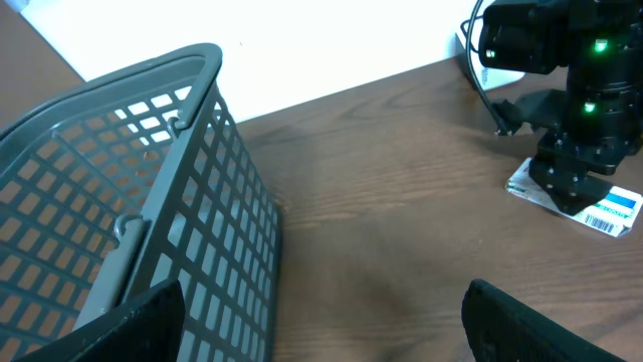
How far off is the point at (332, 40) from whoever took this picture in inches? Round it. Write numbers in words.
twenty-five inches
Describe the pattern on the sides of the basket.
Its sides are covered in a lattice of diamond-shaped holes.
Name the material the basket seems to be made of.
Grey plastic
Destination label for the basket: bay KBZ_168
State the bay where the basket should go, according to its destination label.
The basket should go to bay KBZ_168.
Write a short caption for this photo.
A grey basket stands on a brown wood-look surface across from a black device with green lights.
